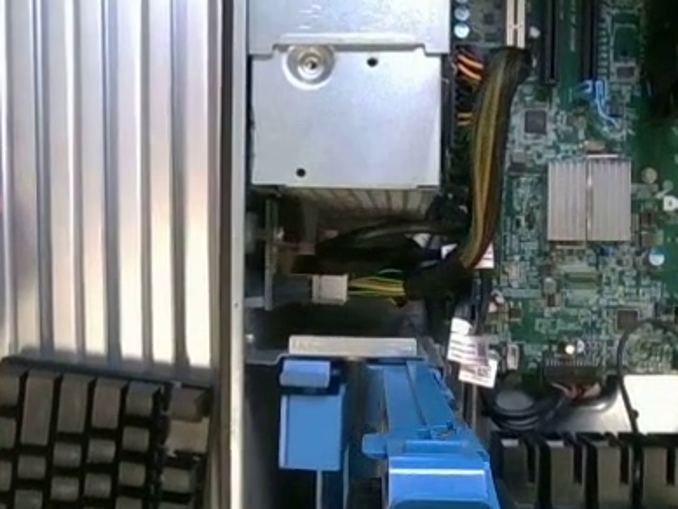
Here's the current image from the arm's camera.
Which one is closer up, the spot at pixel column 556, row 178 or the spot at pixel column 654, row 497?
The spot at pixel column 654, row 497, by the look of it.
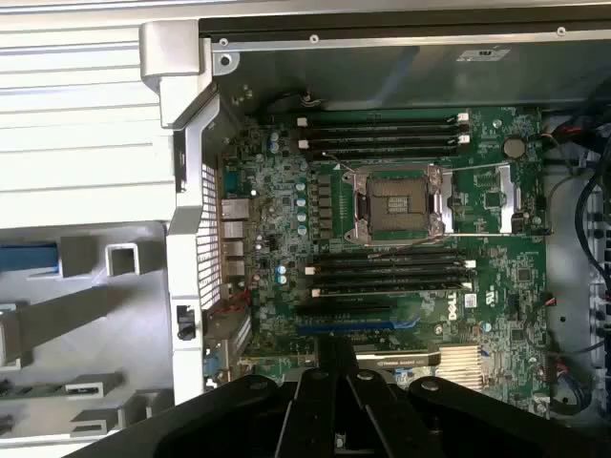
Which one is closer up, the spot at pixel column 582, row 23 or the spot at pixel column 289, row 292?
The spot at pixel column 582, row 23, by the look of it.
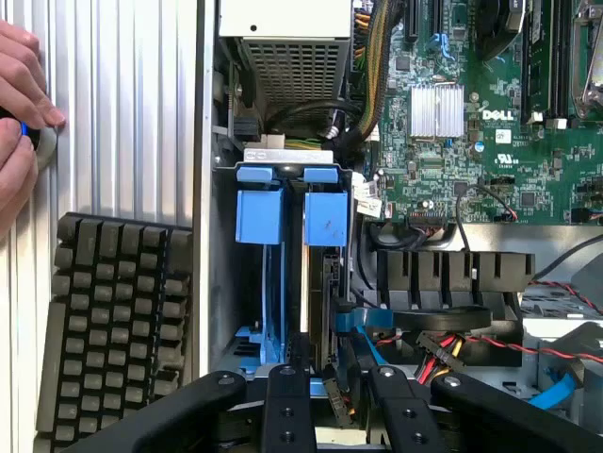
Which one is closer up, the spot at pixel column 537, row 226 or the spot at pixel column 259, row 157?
The spot at pixel column 259, row 157, by the look of it.
